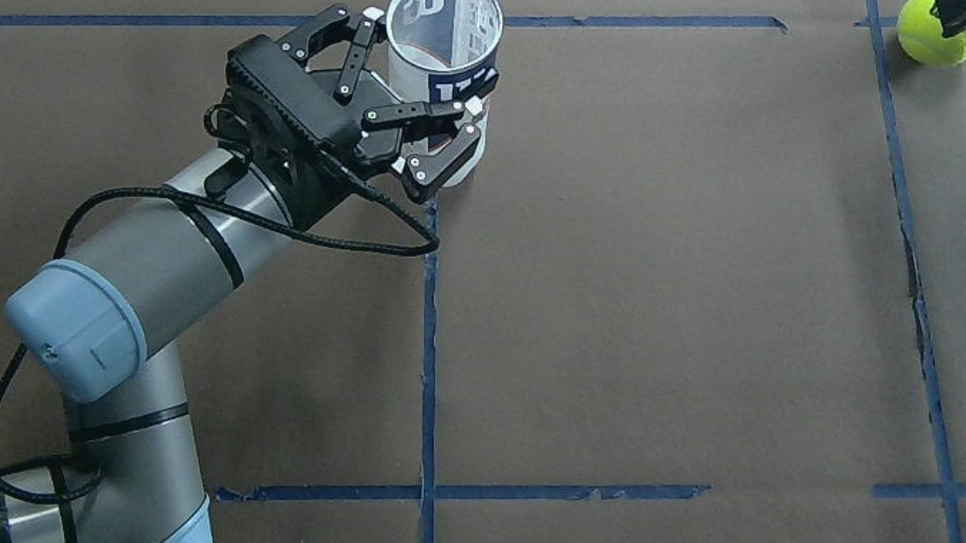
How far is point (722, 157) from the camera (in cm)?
85.6
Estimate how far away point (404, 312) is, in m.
0.801
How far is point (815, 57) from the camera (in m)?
0.893
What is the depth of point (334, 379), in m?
0.787
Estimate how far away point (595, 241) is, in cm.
82.7
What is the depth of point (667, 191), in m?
0.845
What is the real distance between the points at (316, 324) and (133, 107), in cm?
25.1
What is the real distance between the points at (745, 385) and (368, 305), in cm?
30.6
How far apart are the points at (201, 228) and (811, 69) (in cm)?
57.5
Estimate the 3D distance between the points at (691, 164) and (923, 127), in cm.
20.6
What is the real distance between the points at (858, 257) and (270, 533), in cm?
51.6
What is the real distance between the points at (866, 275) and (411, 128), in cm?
41.8
